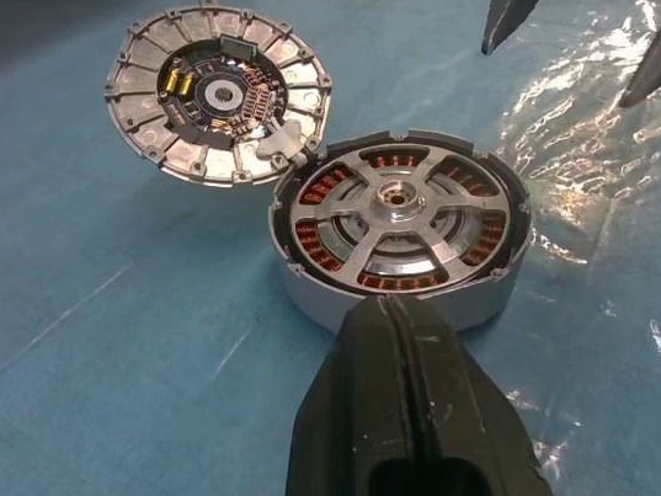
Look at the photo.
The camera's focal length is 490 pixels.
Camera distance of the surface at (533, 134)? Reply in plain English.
Maybe 10.3 inches.
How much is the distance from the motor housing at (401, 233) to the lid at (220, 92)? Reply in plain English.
Around 4.1 inches, point to point.
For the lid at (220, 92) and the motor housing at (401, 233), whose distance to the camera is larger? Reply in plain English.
I think the lid.
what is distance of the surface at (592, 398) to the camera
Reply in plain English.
The surface at (592, 398) sits about 6.0 inches away.
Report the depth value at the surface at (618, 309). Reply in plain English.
The depth is 7.0 inches.
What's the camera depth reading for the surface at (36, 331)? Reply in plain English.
Looks like 7.6 inches.
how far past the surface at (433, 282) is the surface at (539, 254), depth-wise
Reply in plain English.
About 1.7 inches.
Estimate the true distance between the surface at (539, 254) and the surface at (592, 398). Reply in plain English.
About 2.6 inches, straight-line.
